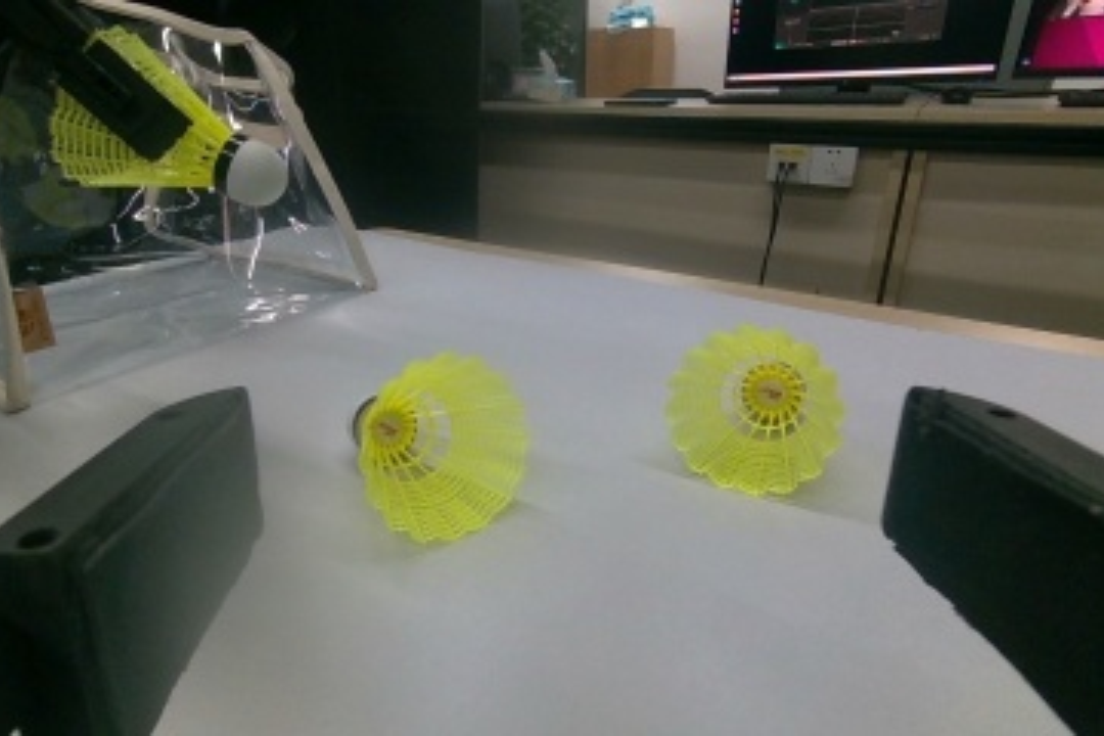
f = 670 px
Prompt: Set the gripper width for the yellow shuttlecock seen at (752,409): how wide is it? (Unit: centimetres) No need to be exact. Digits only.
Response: 6

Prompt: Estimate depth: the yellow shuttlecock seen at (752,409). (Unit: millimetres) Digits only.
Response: 260

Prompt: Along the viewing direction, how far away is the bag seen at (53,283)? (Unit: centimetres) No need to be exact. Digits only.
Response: 38

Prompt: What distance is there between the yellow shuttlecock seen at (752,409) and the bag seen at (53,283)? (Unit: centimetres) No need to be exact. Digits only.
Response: 38

